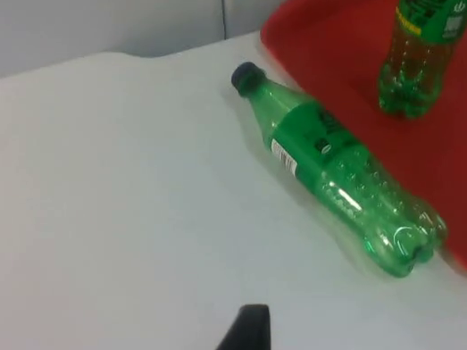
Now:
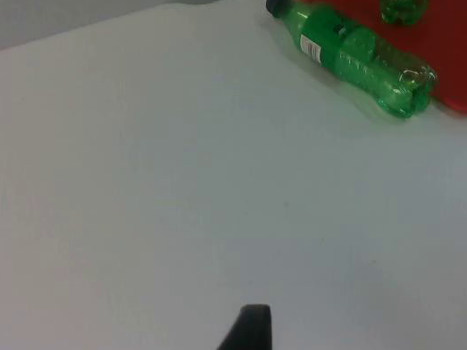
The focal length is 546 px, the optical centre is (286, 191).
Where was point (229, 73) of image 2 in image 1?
[177, 175]
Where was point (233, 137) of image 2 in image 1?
[170, 285]
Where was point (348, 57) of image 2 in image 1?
[332, 185]
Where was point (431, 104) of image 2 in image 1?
[435, 252]
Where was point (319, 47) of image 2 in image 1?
[295, 163]
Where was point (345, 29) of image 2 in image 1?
[330, 147]
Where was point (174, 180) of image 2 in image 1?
out of view
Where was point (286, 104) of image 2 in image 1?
[246, 234]
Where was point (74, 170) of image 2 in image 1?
out of view
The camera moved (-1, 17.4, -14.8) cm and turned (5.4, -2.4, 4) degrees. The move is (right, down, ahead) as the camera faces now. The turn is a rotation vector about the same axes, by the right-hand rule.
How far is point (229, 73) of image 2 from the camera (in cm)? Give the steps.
Match in image 1: (177, 175)
Lens distortion: small
With the camera's turn undone = (177, 175) rotated by (-5.4, 2.4, -4) degrees = (201, 233)
Parallax in y = 233 − 73 = 160 px
Pixels from centre = 233 − 191 = 42 px
Depth = (focal length × move down − pixels from centre × move ahead) / parallax = (546 × 17.4 − 42 × (-14.8)) / 160 = (9500.4 − (-621.6)) / 160 = 10122 / 160 = 63.3 cm
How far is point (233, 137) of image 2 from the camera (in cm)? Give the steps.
Match in image 1: (170, 285)
Lens distortion: small
With the camera's turn undone = (170, 285) rotated by (-5.4, 2.4, -4) degrees = (200, 345)
Parallax in y = 345 − 137 = 208 px
Pixels from centre = 345 − 191 = 154 px
Depth = (focal length × move down − pixels from centre × move ahead) / parallax = (546 × 17.4 − 154 × (-14.8)) / 208 = (9500.4 − (-2279.2)) / 208 = 11779.6 / 208 = 56.6 cm
